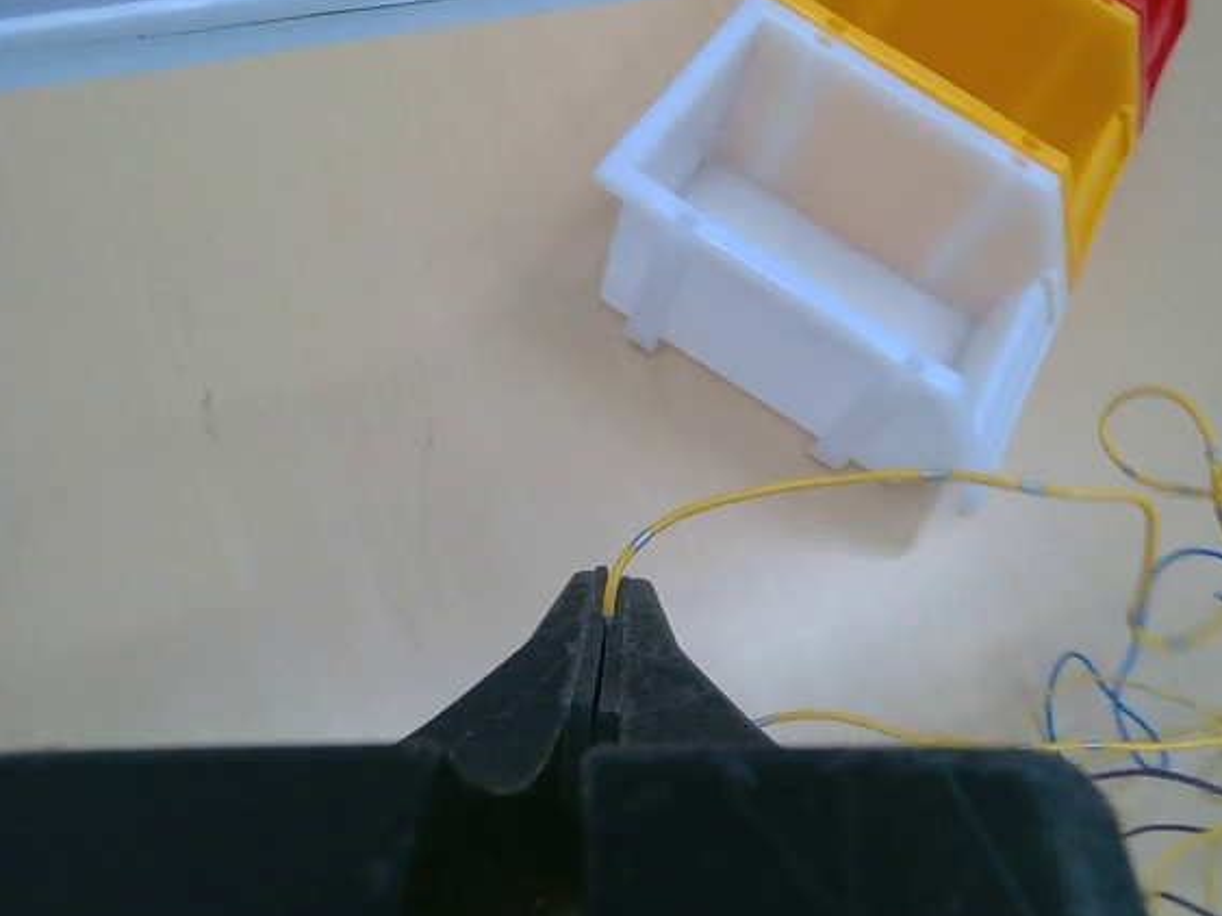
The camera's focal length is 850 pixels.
Someone wants to drag the white bin at <830, 237> to the yellow bin at <1019, 46>. Do they drag it right or left in the picture?
[A] right [B] left
[A] right
Does the white bin at <830, 237> span more than 30 centimeters in width?
[A] No [B] Yes
[A] No
From what you can see on screen, is the yellow bin at <1019, 46> up or down from the white bin at <830, 237>?
[A] up [B] down
[A] up
